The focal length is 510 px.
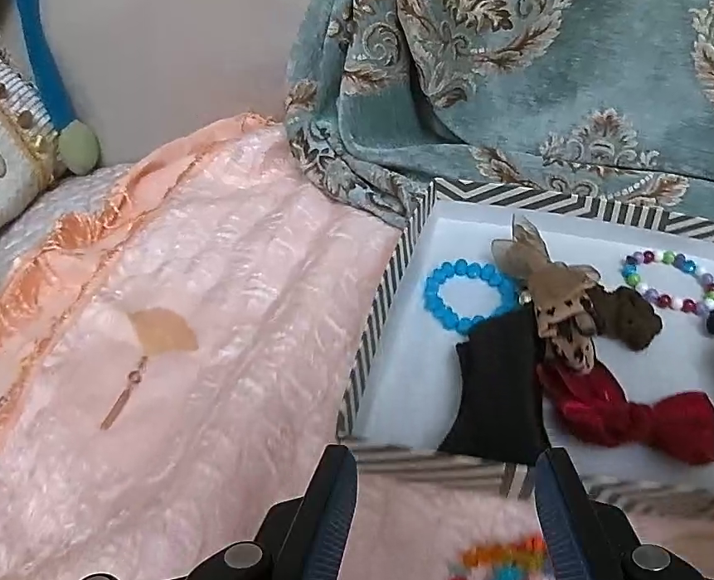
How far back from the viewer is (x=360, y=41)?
1.327ft

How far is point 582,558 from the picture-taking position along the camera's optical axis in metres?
0.070

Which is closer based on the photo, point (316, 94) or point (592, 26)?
point (592, 26)

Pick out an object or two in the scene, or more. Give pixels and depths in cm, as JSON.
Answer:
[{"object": "peach bedspread", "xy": [185, 379], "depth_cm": 31.0}]

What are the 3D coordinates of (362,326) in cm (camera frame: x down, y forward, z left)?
(2.3, 32.2, -0.4)

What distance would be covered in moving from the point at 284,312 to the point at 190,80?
1.333 feet

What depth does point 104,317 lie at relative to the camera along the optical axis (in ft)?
1.174

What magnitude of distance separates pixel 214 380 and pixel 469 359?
0.512 ft

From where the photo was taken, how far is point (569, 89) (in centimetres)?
40.4

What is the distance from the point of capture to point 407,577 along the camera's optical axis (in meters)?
0.199

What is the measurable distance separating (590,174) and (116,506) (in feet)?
1.374

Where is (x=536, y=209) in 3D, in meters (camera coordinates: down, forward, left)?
(-0.062, 0.361, -0.131)

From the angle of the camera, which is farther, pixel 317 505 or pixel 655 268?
pixel 655 268

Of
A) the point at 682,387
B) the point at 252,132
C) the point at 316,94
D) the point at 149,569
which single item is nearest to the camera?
the point at 149,569

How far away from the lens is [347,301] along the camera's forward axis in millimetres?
328

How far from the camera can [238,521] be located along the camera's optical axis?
21.7 centimetres

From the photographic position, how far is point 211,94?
1.884ft

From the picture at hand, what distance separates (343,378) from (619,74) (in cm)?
34.8
